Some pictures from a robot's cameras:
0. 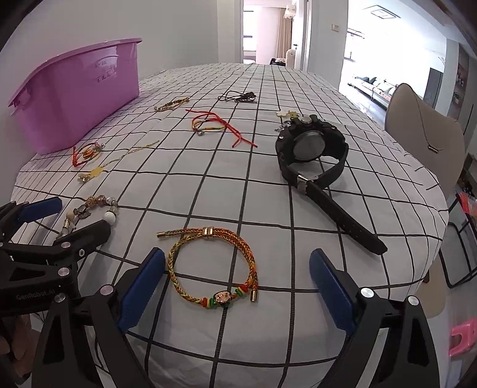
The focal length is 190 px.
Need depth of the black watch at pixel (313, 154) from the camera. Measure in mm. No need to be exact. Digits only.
174
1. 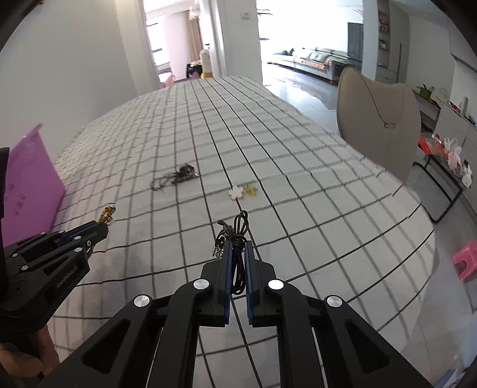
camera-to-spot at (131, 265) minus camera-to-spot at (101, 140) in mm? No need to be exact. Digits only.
-302
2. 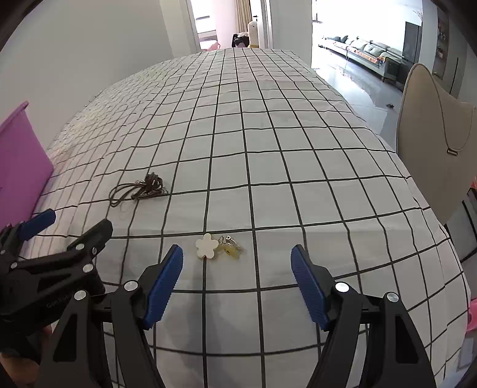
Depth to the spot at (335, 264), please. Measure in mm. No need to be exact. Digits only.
122
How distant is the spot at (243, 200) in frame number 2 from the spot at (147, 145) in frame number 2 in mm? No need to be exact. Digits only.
171
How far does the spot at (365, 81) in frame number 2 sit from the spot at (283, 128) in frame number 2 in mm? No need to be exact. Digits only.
3995
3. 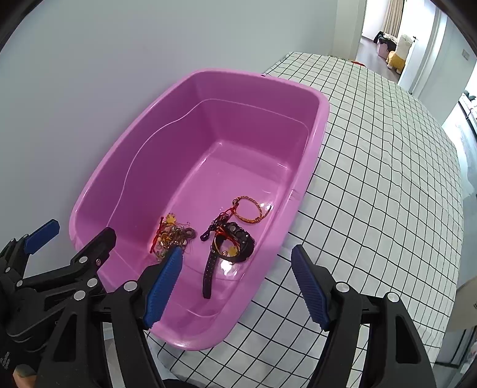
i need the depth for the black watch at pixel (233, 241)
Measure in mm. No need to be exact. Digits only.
299
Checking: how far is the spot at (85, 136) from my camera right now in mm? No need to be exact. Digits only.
201
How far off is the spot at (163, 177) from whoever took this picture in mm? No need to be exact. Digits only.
329
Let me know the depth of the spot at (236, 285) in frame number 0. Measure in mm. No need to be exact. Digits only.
102
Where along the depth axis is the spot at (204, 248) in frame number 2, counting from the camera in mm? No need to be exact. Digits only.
139
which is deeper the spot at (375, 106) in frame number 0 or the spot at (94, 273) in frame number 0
spot at (375, 106) in frame number 0
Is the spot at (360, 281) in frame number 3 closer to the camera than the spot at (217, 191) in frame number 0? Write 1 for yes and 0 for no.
0
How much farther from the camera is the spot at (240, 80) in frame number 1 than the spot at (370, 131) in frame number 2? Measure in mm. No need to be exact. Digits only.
521
